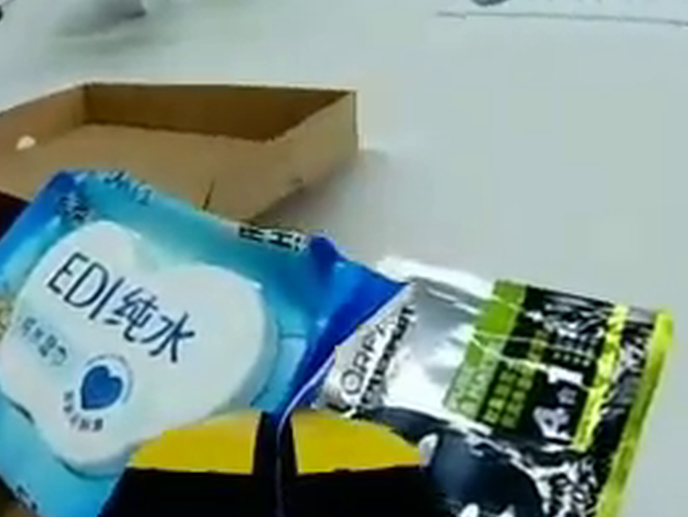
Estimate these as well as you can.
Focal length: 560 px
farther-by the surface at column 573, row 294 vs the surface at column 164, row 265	9.8 cm.
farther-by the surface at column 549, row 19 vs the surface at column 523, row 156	6.0 cm.
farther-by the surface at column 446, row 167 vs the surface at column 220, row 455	24.4 cm.
